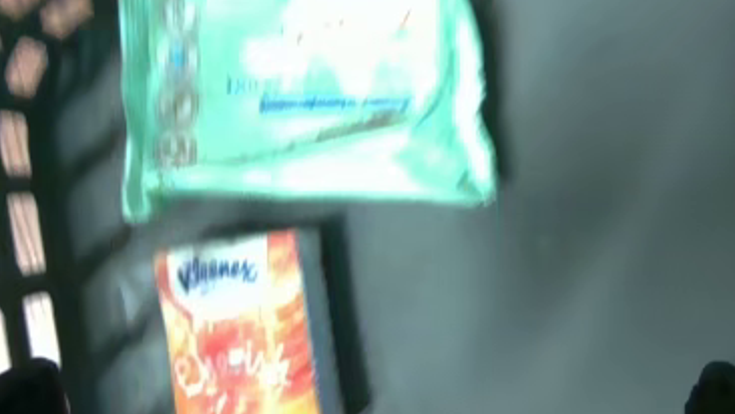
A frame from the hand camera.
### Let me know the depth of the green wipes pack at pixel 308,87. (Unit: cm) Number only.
21.0

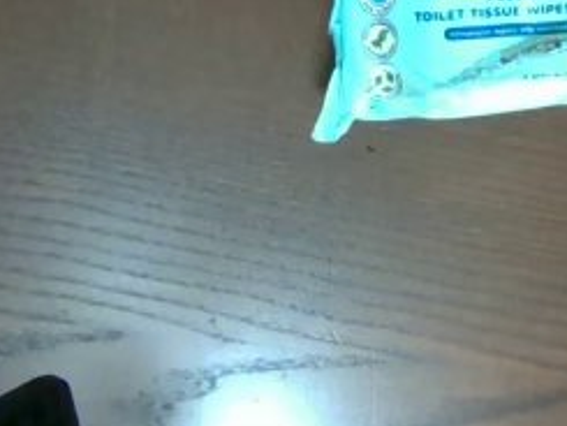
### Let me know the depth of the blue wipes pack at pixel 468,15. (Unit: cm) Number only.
26.1

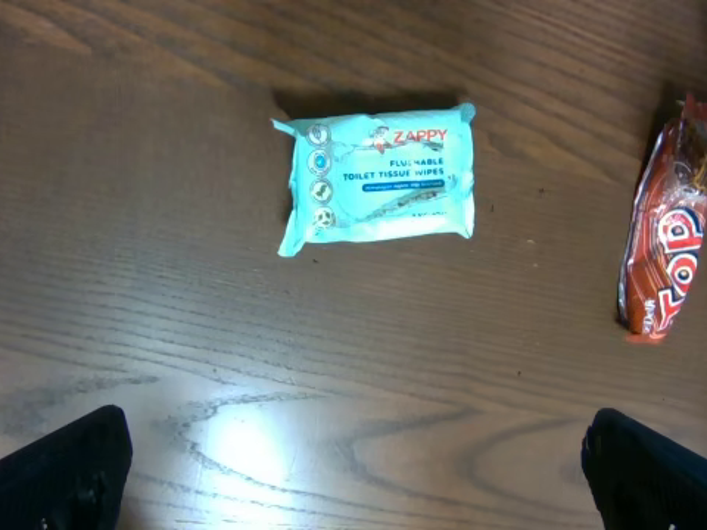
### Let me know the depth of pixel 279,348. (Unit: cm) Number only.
31.1

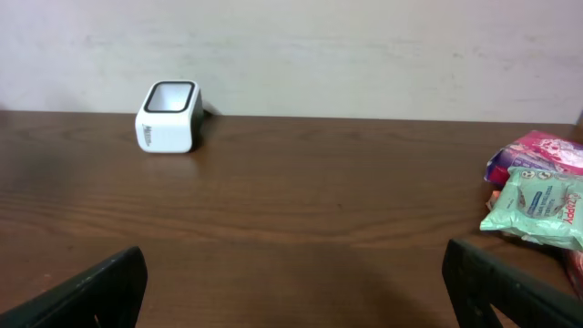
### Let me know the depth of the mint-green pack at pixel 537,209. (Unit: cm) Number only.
30.4

